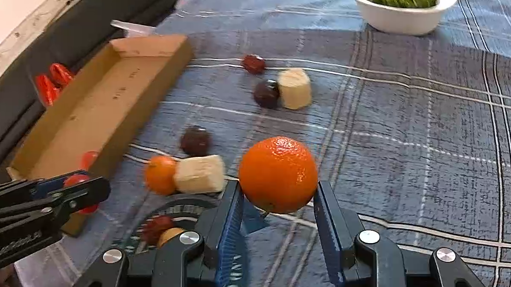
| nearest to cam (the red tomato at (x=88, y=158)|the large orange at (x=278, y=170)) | the large orange |
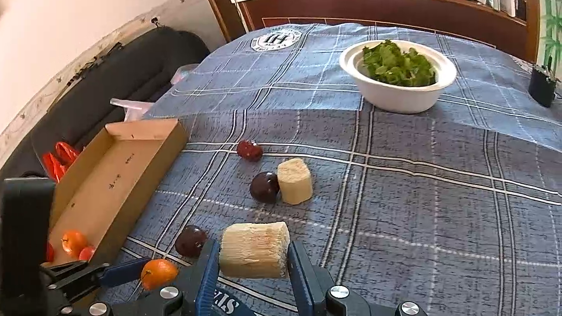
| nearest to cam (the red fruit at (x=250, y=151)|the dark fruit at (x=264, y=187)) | the dark fruit |
